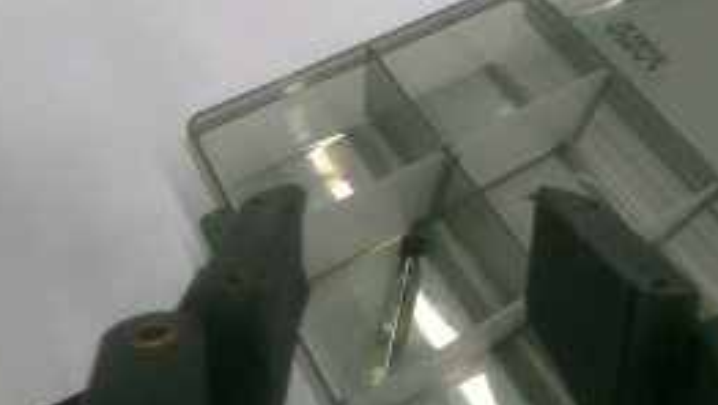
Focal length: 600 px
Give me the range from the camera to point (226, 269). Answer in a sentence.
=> From the lens, point (226, 269) is about 79 mm away.
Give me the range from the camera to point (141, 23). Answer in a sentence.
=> From the lens, point (141, 23) is about 256 mm away.
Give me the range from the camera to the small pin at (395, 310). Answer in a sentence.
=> From the lens, the small pin at (395, 310) is about 195 mm away.
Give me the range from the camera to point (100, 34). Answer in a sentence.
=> From the lens, point (100, 34) is about 252 mm away.
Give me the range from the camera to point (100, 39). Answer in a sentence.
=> From the lens, point (100, 39) is about 251 mm away.
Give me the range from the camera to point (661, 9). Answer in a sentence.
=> From the lens, point (661, 9) is about 250 mm away.
